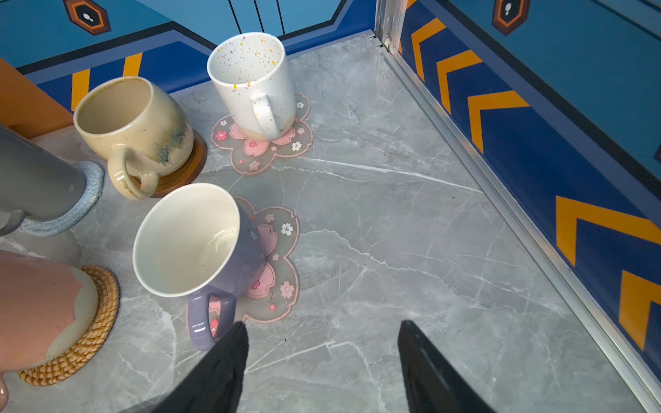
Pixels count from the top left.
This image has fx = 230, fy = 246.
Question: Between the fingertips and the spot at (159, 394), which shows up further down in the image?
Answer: the spot at (159, 394)

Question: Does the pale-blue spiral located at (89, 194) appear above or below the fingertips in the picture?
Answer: above

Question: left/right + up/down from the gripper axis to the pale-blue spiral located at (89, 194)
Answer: left by 12.6 inches, then down by 1.8 inches

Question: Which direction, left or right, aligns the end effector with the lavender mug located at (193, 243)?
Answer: left

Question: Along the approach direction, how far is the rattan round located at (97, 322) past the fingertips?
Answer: 4.0 inches

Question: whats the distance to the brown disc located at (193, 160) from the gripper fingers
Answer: 11.9 inches

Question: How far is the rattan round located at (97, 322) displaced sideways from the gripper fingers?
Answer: left by 9.5 inches

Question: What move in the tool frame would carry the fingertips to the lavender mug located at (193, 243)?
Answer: left by 5.6 inches, then down by 2.4 inches, then forward by 5.6 inches

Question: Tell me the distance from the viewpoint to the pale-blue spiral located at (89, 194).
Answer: 12.4 inches

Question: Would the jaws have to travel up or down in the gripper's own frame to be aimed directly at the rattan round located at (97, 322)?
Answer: down

